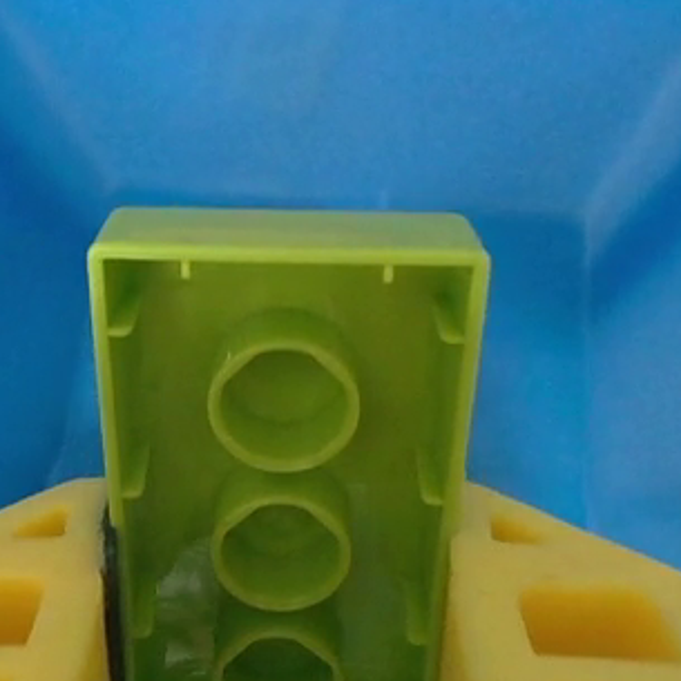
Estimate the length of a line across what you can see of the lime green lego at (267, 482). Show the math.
Actual span ≈ 3.1 cm
Opposite edges: (108, 482), (461, 482)
Apparent span = 461 - 108 = 353 px
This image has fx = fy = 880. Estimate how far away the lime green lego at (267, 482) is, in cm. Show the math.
Distance = focal length × actual span / apparent span = 880 × 3.1 / 353 = 7.7 cm
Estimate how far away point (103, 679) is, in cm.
6.4
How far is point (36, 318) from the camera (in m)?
0.20
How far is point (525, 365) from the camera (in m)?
0.21
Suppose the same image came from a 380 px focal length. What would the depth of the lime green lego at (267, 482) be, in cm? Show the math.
Distance = focal length × actual span / apparent span = 380 × 3.1 / 353 = 3.3 cm
